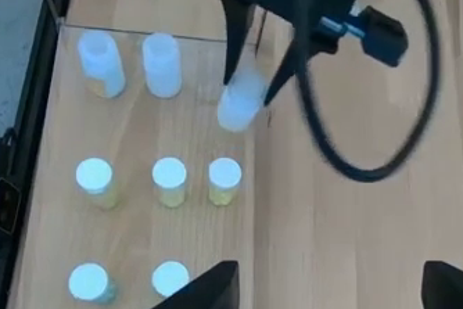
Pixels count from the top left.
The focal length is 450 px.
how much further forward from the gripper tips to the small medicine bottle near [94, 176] 23.6 cm
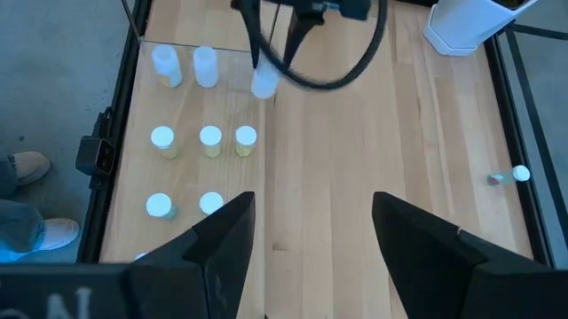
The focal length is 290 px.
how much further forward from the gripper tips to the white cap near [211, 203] 19.8 cm
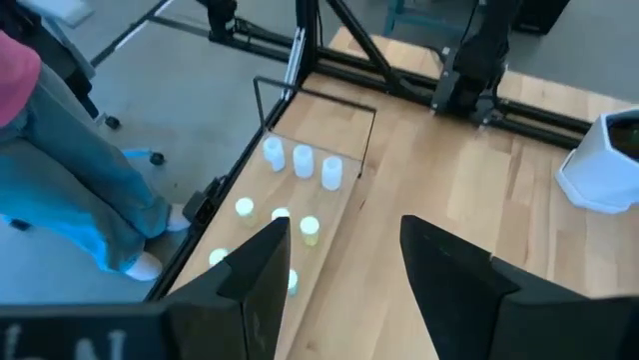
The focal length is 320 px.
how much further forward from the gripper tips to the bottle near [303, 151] 42.0 cm
